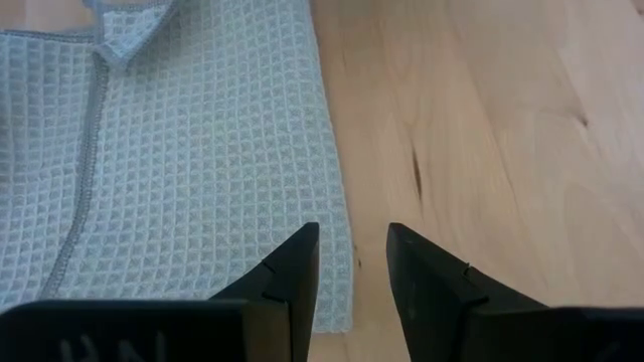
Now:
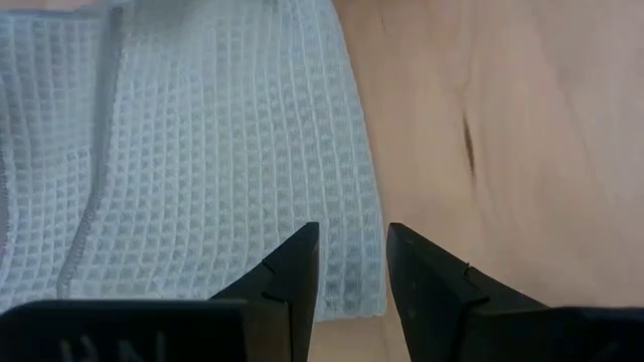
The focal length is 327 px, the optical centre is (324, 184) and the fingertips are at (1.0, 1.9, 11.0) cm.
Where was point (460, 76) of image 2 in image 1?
[410, 113]
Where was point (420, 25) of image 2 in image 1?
[377, 68]
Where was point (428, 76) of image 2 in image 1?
[384, 112]
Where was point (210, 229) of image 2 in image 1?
[194, 251]
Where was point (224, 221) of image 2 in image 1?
[207, 244]
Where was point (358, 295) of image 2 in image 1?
[329, 313]
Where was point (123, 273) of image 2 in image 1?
[106, 293]
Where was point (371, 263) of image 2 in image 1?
[341, 283]
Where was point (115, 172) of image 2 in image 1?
[99, 196]
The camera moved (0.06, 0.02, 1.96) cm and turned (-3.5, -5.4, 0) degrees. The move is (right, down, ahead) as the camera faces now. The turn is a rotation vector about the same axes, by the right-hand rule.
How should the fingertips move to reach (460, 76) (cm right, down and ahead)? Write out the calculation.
Match in image 1: (410, 113)
Lens distortion: small
Without the rotation = (410, 113) rotated by (3.5, 5.4, 0) degrees = (446, 89)
Disparity in x = 446 - 460 = -14 px
Pixels from centre = 446 - 324 = 122 px
Depth = (focal length · move right - pixels from centre · move ahead) / disparity = (327 · 0.06 - 122 · 1.96) / (-14) = (19.62 - 239.12) / (-14) = -219.5 / (-14) = 15.7 cm
Right of the camera = (x - centre x) · depth / focal length = (460 - 324) · 15.7 / 327 = 6.5 cm
Down from the camera = (y - centre y) · depth / focal length = (76 - 184) · 15.7 / 327 = -5.2 cm
Offset = (right, down, depth) - fingertips = (6.5, -5.2, 15.7) - (1.0, 1.9, 11.0) = (5.5, -7.1, 4.7) cm
Would the fingertips close on that exact spot? no
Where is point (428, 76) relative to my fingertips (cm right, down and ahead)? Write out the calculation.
Match in image 1: (384, 112)
Lens distortion: small
Without the rotation = (384, 112) rotated by (3.5, 5.4, 0) degrees = (418, 89)
Disparity in y = 89 - 76 = 13 px
Pixels from centre = 89 - 184 = -95 px
Depth = (focal length · move down - pixels from centre · move ahead) / disparity = (327 · 0.02 - (-95) · 1.96) / 13 = (6.54 - (-186.2)) / 13 = 192.74 / 13 = 14.8 cm
Right of the camera = (x - centre x) · depth / focal length = (428 - 324) · 14.8 / 327 = 4.7 cm
Down from the camera = (y - centre y) · depth / focal length = (76 - 184) · 14.8 / 327 = -4.9 cm
Offset = (right, down, depth) - fingertips = (4.7, -4.9, 14.8) - (1.0, 1.9, 11.0) = (3.7, -6.8, 3.8) cm
Would the fingertips close on that exact spot? no
